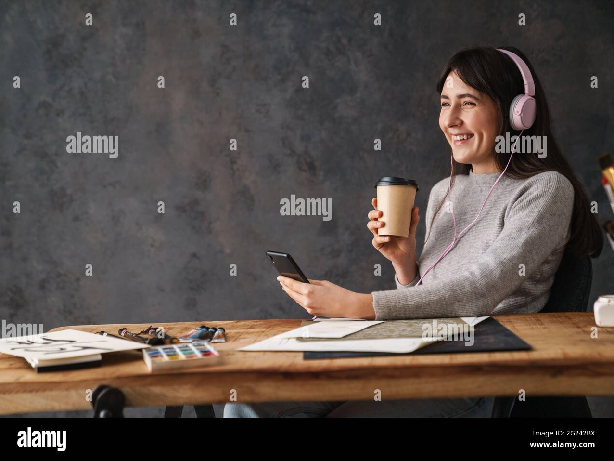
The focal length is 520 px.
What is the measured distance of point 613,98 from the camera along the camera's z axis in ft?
8.22

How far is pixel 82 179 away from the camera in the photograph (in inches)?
103

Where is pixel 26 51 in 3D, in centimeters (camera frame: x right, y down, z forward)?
(-143, -91, 261)

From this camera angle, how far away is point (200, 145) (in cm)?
260

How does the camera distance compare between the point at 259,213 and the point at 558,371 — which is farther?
the point at 259,213

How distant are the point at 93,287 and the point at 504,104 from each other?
2.12 metres

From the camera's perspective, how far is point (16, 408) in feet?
2.79

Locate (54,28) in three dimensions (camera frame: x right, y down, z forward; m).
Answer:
(-1.28, -1.02, 2.60)

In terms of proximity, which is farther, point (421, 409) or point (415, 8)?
point (415, 8)

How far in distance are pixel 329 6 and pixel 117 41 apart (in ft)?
3.54

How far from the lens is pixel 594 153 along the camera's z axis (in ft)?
8.31

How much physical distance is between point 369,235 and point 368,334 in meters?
1.57

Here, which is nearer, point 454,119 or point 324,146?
point 454,119

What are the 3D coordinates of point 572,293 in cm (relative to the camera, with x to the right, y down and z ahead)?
(71, 17, 138)

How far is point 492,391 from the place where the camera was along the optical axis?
2.75 feet

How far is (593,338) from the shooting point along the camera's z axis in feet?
3.21

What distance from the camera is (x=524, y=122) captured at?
1.50 metres

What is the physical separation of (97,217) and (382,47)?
1.67 meters

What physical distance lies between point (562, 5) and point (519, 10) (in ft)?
0.69

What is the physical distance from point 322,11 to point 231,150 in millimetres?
822

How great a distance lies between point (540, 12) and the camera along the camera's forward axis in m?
2.51

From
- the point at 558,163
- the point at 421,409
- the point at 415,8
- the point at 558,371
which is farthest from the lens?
the point at 415,8

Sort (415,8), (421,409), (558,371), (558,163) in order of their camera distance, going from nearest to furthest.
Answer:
(558,371) → (421,409) → (558,163) → (415,8)
